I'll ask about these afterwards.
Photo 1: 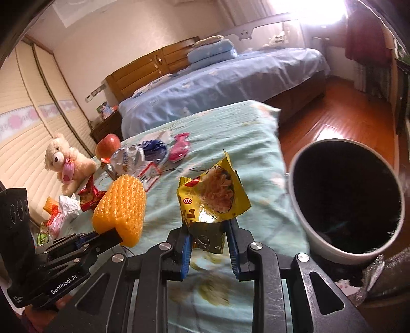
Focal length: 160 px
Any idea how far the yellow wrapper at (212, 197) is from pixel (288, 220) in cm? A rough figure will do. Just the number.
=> 9
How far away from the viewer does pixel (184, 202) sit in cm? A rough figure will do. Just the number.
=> 10
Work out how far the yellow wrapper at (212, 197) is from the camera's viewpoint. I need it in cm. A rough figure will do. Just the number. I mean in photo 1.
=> 10
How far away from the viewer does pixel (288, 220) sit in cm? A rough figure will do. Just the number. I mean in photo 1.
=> 14
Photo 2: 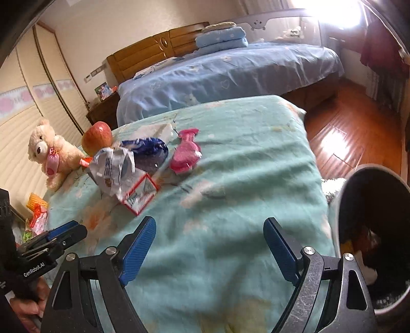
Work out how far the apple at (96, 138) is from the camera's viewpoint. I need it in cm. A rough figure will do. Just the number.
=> 29
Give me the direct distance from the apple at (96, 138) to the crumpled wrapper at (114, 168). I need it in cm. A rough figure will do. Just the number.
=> 23
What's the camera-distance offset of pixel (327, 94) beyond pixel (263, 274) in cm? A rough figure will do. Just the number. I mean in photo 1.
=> 109
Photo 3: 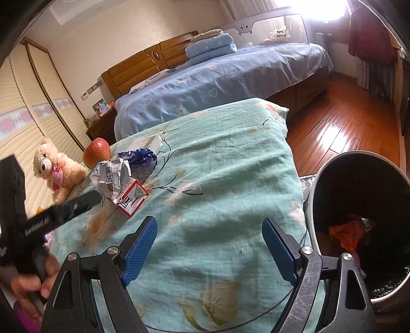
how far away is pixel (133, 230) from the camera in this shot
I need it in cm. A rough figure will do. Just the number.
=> 18
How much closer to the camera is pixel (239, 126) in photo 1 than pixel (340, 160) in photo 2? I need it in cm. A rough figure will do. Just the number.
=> 36
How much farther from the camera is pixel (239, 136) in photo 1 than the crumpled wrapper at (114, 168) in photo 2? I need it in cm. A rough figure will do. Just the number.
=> 10
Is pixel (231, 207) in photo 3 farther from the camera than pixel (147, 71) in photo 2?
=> no
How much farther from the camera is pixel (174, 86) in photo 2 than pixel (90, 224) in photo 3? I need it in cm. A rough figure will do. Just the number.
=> 23
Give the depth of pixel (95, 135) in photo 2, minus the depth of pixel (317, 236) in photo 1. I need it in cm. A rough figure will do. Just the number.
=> 17
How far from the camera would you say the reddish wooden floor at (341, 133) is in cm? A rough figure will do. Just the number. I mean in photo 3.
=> 72
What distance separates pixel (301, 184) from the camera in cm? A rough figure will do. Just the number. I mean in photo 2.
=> 14
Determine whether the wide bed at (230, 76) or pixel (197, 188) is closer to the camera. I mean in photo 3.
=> pixel (197, 188)
